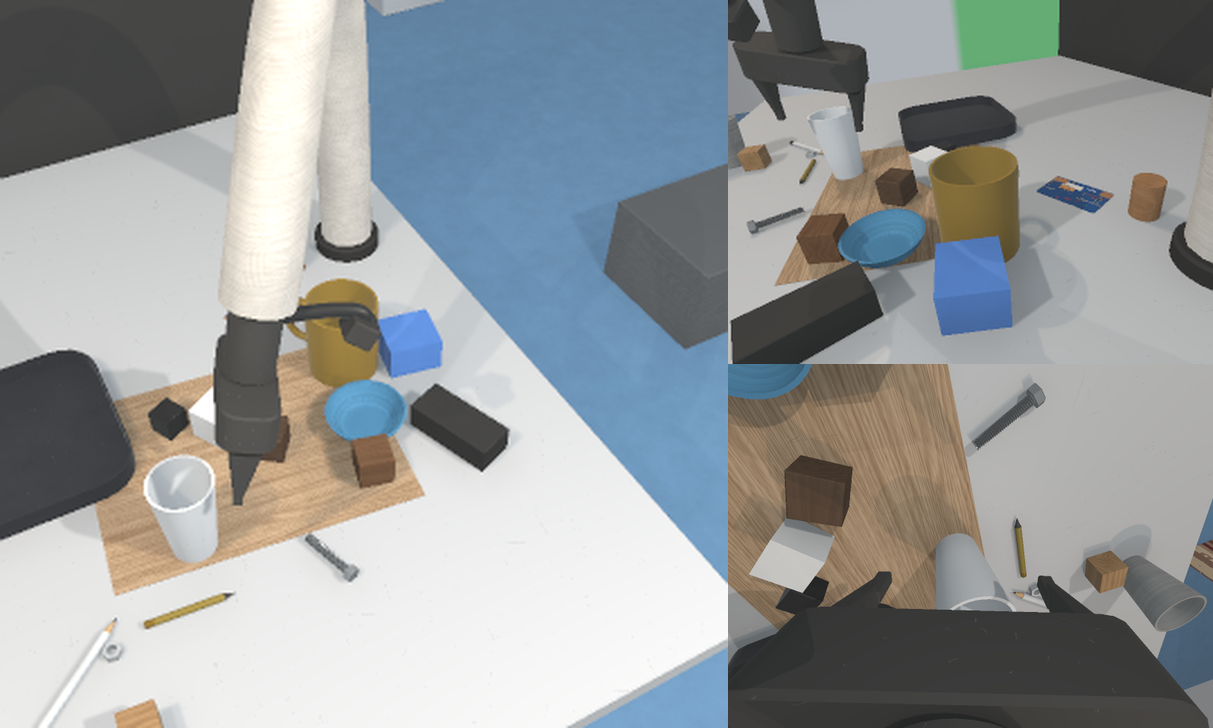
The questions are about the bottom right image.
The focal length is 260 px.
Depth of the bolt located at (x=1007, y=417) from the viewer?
214mm.
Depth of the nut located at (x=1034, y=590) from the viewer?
356mm.
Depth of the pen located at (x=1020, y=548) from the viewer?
307mm.
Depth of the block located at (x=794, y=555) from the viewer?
211mm.
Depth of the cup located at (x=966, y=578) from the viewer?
214mm.
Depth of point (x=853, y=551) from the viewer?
269mm.
